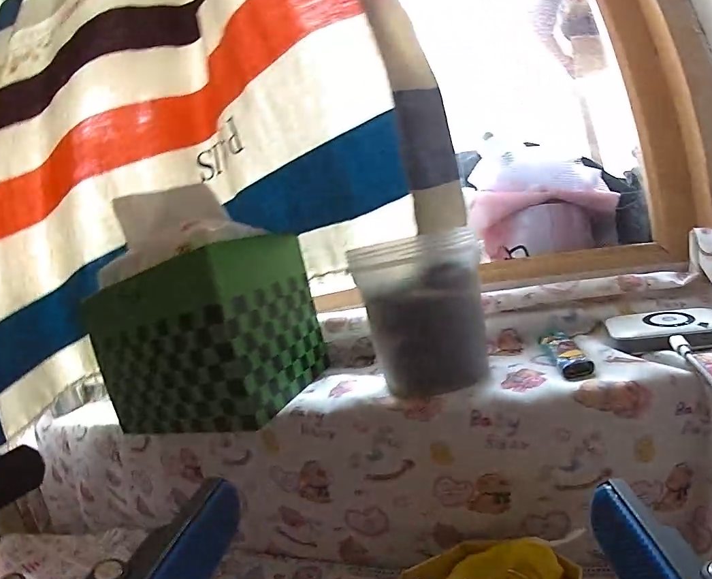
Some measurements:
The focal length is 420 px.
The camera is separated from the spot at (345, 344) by 38.3 cm.
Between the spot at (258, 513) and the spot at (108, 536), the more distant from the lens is the spot at (108, 536).
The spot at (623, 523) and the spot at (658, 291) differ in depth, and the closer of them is the spot at (623, 523).
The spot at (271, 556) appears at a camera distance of 31.7 cm.
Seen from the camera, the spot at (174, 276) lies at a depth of 27.1 cm.
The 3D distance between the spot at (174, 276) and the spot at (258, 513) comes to 21.0 cm.
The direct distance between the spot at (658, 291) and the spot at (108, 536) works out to 65.9 cm.
